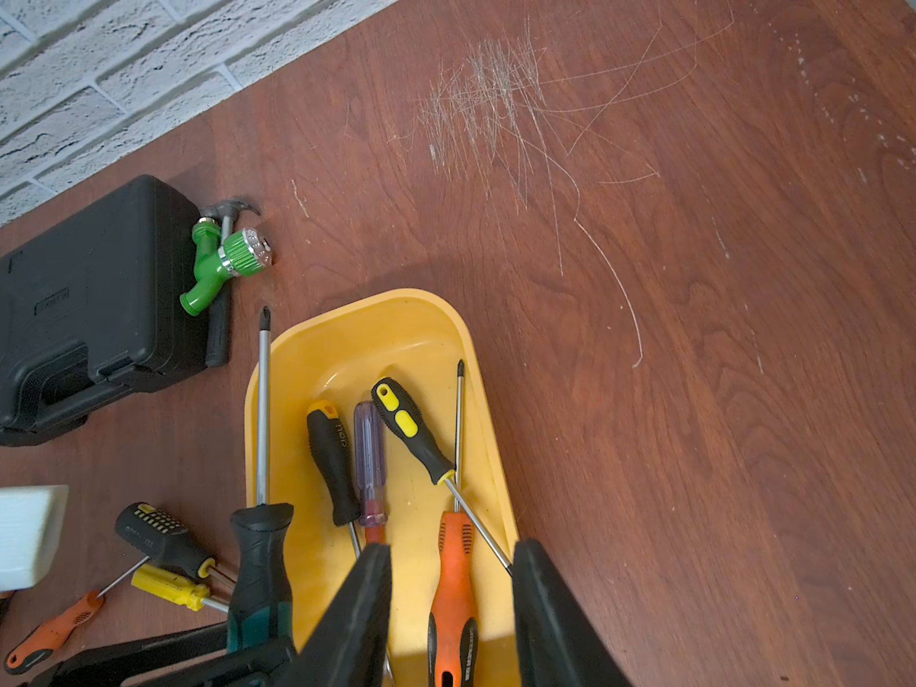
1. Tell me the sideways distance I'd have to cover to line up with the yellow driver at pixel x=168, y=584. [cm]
22.9 centimeters to the left
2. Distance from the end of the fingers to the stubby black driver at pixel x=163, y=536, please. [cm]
33.5 centimeters
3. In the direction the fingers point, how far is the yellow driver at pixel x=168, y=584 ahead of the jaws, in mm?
134 millimeters
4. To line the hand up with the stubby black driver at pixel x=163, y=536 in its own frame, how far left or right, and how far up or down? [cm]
23.5 centimeters to the left, 18.4 centimeters down
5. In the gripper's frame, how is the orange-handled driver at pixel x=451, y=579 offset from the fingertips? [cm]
0.3 centimeters to the left, 14.5 centimeters down, 9.5 centimeters forward
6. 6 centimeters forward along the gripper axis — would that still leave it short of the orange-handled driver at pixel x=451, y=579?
Yes
